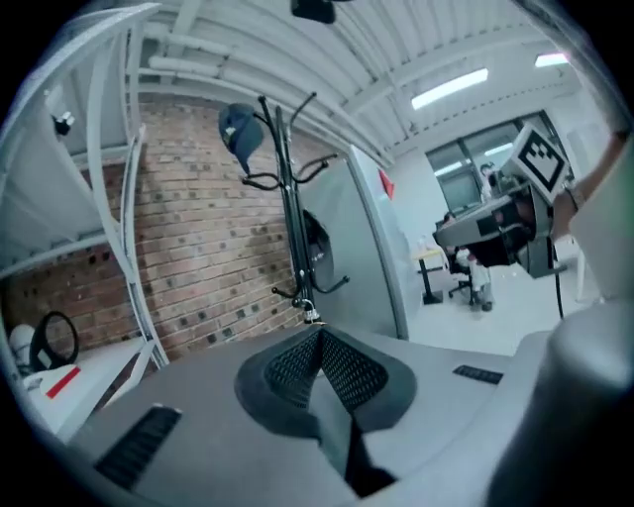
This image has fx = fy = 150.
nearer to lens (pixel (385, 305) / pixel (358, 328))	pixel (385, 305)
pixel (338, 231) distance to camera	67.8 cm
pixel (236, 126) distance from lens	31.1 cm
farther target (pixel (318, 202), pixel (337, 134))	pixel (337, 134)
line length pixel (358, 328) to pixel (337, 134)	204.3 cm
